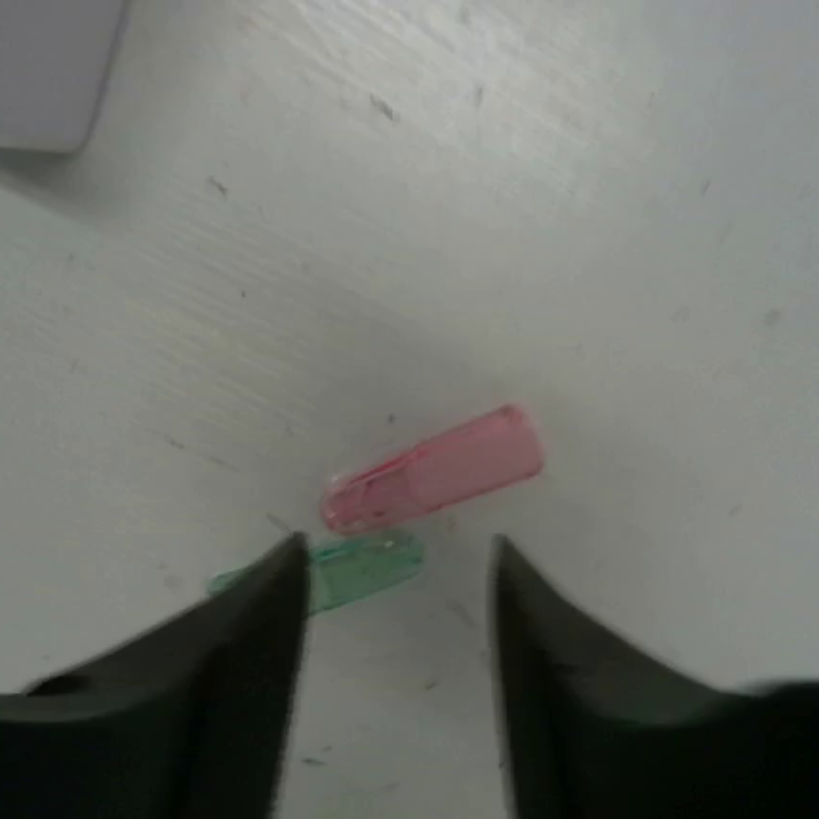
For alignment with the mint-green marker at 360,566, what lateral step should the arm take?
Close to 0.021 m left.
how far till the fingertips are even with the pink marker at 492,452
0.096 m ahead.
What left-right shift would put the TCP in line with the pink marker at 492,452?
Something like 0.028 m right.
